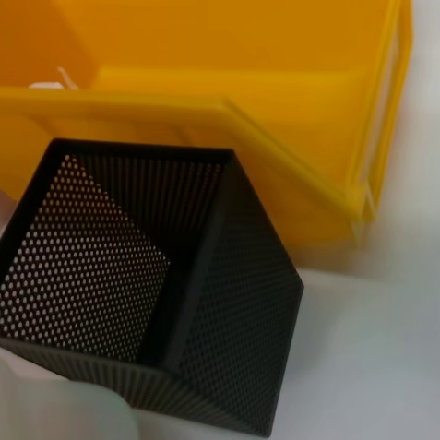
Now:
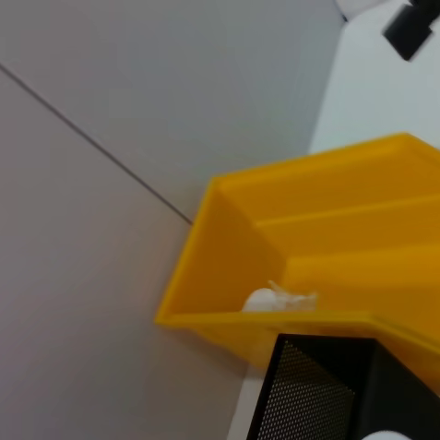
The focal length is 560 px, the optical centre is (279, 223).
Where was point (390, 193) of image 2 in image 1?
out of view
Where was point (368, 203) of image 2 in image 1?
out of view
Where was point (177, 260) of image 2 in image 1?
out of view
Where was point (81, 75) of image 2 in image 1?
out of view
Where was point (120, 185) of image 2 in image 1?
out of view
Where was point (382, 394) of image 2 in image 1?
[228, 236]
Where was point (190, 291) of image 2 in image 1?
out of view
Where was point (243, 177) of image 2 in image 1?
out of view
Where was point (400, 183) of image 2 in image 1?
out of view
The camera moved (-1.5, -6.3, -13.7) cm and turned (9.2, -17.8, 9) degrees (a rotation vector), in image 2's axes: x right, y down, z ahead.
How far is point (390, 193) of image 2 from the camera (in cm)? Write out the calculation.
Same point in image 1: out of view, so can't triangulate
Estimated depth ≈ 42.3 cm
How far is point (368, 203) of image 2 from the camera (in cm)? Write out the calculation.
Same point in image 1: out of view, so can't triangulate
Estimated depth ≈ 43.9 cm
